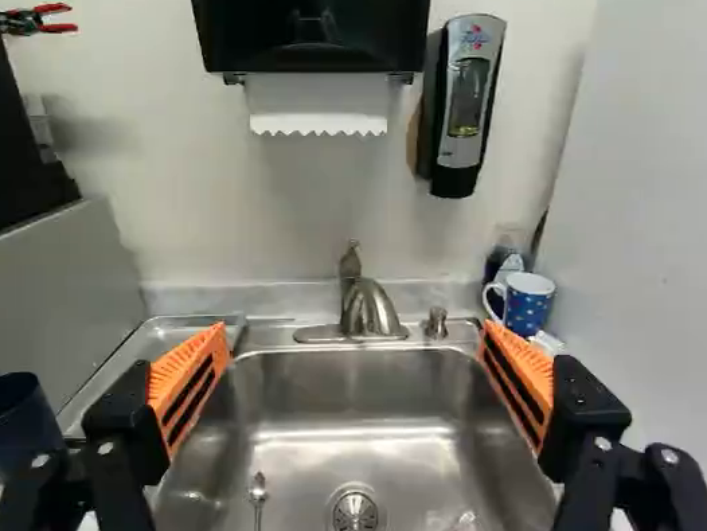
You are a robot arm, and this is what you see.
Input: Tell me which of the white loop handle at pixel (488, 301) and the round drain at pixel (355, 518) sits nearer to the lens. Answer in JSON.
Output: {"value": "round drain"}
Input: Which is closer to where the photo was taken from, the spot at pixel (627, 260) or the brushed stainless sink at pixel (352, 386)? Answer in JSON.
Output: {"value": "spot at pixel (627, 260)"}
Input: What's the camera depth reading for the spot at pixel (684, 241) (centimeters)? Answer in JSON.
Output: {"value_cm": 38}
